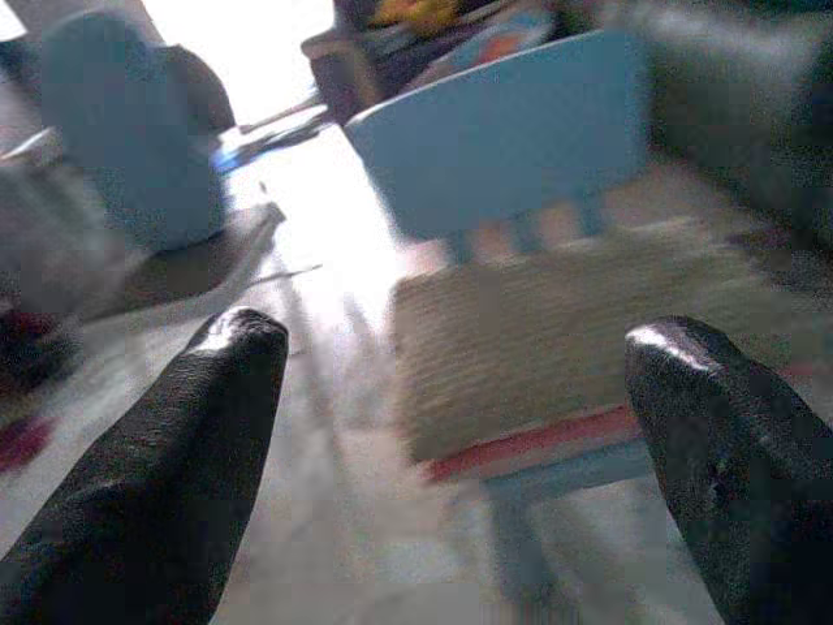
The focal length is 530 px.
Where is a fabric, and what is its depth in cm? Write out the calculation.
Location: (510, 348)
Endpoints: (398, 376), (762, 279)
Span in pixels = √((762 - 398)² + (376 - 279)²) = 377 px
Physical span ≈ 43.1 cm
Distance = focal length × physical span / span in pixels = 530 × 43.1 / 377 = 60.6 cm
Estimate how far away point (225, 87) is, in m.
1.002
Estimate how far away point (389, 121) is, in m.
0.661
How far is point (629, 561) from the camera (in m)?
0.815
